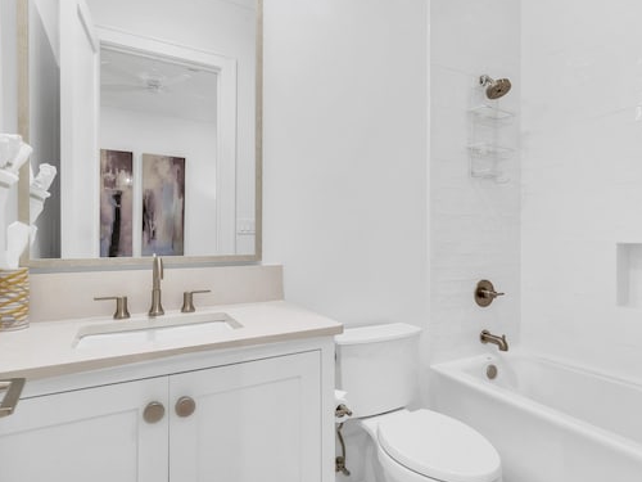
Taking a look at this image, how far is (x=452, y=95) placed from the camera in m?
2.03

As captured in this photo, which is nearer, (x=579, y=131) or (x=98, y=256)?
(x=98, y=256)

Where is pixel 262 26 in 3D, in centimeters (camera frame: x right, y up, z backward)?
(-23, 84, -158)

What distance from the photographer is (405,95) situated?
1911 mm

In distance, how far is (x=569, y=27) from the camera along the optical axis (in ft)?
6.69

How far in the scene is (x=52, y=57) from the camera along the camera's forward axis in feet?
4.34

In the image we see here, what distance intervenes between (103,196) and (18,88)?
1.22 feet

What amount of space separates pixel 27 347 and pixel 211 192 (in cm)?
76

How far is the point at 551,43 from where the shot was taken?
7.00ft

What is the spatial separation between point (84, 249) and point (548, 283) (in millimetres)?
2213

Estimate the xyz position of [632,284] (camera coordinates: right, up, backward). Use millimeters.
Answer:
(1529, -214, -1828)

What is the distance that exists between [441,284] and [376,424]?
2.58 feet

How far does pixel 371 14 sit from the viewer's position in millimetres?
1826

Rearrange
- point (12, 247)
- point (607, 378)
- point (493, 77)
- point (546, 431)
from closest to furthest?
point (12, 247) < point (546, 431) < point (607, 378) < point (493, 77)

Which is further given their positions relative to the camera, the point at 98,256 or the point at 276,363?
the point at 98,256

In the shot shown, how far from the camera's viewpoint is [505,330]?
2211 mm

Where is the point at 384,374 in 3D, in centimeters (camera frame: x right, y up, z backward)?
(26, -55, -160)

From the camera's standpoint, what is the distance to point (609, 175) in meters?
1.86

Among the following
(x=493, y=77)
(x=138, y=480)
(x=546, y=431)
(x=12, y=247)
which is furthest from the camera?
(x=493, y=77)

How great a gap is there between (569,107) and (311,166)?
147 centimetres

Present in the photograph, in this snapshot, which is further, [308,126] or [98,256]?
[308,126]

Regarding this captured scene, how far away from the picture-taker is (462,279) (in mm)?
2063

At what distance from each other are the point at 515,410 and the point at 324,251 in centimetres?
101
